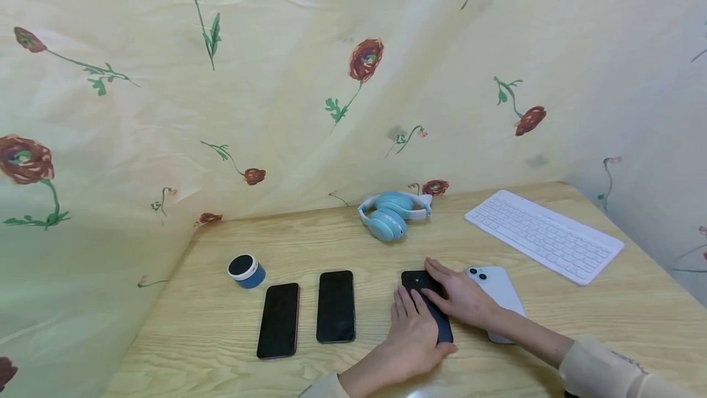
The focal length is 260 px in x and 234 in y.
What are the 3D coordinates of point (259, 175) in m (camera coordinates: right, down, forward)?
(-0.202, -0.063, 0.618)

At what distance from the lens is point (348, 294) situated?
19.91 inches

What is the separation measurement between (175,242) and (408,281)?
565 mm

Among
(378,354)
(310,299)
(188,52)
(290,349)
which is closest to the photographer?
(378,354)

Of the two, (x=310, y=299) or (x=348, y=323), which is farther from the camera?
(x=310, y=299)

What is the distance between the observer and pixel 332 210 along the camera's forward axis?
0.729 metres

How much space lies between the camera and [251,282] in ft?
1.873

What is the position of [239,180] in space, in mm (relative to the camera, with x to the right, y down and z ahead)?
(-258, -50, 645)

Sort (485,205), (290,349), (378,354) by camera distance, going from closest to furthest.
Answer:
(378,354) < (290,349) < (485,205)

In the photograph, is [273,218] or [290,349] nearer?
[290,349]

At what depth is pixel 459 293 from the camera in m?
0.420

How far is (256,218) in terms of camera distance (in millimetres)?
770

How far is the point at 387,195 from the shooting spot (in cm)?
63.2

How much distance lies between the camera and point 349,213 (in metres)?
0.705

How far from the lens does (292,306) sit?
521 mm

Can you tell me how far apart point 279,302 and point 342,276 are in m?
0.138

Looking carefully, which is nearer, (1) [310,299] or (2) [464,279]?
(2) [464,279]

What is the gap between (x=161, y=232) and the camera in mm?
594

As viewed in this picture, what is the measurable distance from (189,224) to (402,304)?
580 millimetres

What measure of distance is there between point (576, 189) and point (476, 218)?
26.6 cm

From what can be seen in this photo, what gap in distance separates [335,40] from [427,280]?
49.3 centimetres

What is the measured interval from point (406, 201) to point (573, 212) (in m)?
0.351

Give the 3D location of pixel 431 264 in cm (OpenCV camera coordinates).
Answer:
(17.1, 14.3, 51.5)
